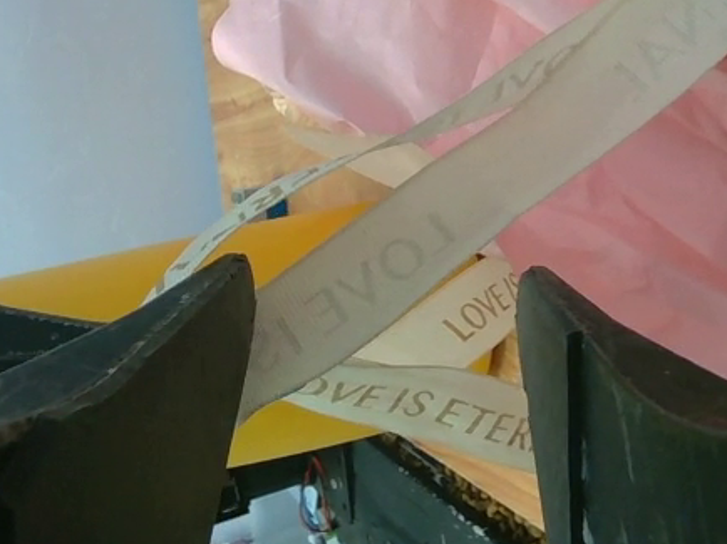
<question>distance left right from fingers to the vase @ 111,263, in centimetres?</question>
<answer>left 12.3</answer>
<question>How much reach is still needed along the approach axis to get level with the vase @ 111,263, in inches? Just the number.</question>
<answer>3.5</answer>
